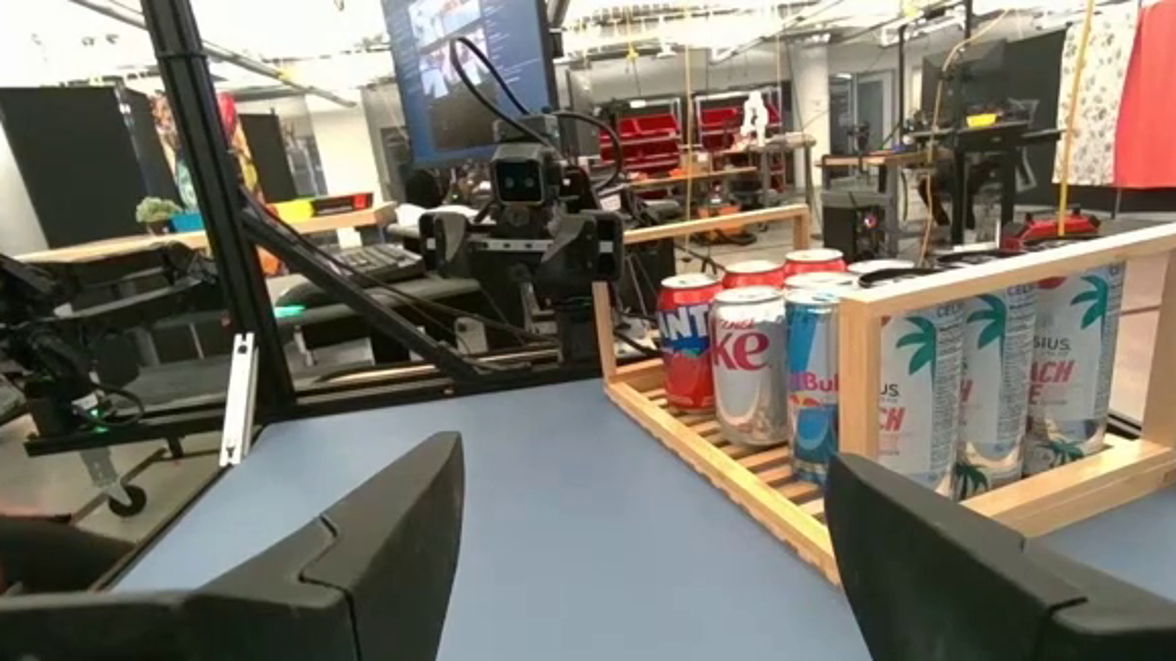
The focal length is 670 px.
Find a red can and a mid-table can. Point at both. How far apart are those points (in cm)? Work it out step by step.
Red can: pixel (751, 273), depth: about 55.7 cm
Mid-table can: pixel (810, 304), depth: about 42.9 cm
Difference across the image: about 3.9 cm
Depth difference = 55.7 - 42.9 = 12.8 cm
Straight-line distance = sqrt(difference across the image^2 + depth difference^2) = sqrt(3.9^2 + 12.8^2) = 13.4 cm
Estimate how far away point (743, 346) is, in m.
0.503
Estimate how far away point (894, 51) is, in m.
4.998
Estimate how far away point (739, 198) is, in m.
5.109
